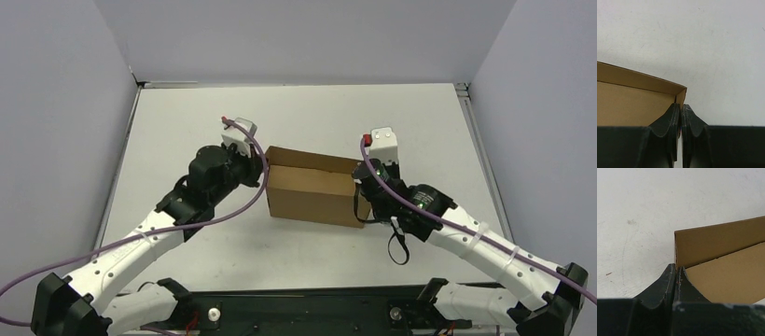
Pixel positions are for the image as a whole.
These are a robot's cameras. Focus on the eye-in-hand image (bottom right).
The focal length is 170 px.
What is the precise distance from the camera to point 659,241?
392 mm

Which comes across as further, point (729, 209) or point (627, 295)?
point (729, 209)

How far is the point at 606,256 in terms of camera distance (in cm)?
36.0

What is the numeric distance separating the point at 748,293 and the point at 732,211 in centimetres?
30.6

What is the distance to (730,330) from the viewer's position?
0.098 feet

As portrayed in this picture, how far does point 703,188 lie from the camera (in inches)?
18.56

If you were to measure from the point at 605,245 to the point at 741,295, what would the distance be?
0.295 meters

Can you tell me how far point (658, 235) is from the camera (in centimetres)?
39.7

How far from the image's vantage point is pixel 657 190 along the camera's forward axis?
44.4 cm

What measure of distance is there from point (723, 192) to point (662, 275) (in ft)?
1.411

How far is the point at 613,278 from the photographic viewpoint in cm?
34.6

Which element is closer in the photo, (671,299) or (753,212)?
(671,299)

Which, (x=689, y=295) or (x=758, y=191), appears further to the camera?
(x=758, y=191)

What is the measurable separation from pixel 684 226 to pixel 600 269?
0.694 feet

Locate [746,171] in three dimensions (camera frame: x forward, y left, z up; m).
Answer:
(0.529, -0.208, 0.254)

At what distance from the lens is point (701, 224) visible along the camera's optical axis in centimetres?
42.7

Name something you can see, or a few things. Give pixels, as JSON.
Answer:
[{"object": "box", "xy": [752, 269]}]

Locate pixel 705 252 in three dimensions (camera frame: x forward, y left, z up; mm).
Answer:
(178, -26, 0)
